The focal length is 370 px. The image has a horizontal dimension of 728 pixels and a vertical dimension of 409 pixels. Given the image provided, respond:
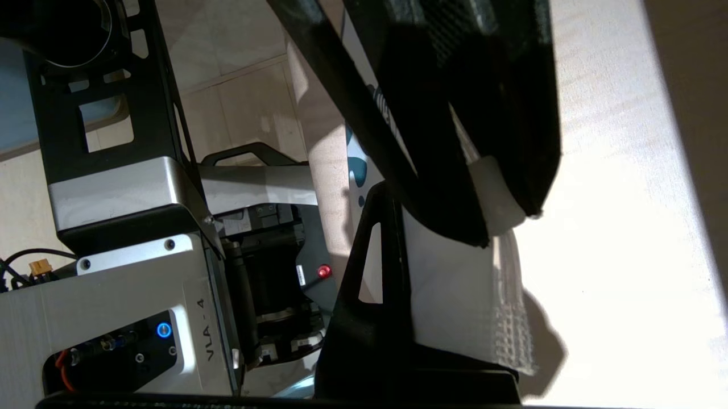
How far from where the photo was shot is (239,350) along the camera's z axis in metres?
0.403

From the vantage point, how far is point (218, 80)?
1051 millimetres

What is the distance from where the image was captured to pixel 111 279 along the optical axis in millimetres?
260

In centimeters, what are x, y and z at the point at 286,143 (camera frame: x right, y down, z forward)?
(-22.4, -17.1, 100.0)

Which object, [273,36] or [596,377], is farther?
[273,36]

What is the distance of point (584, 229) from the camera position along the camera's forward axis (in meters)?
0.200

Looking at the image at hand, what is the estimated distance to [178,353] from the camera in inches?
13.77

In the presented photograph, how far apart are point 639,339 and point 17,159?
60.59 inches

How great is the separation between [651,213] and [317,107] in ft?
0.645

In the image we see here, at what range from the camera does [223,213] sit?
77.6 centimetres

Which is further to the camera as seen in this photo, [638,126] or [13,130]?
[13,130]

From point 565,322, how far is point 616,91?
0.425ft

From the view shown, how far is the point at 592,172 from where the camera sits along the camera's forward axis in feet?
0.657

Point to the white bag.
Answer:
(455, 284)

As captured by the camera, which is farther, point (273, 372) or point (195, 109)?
point (195, 109)

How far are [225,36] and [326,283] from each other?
78.9 cm

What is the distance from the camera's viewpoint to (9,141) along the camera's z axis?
1029 millimetres

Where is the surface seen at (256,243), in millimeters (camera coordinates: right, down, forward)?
(-251, 84, 823)
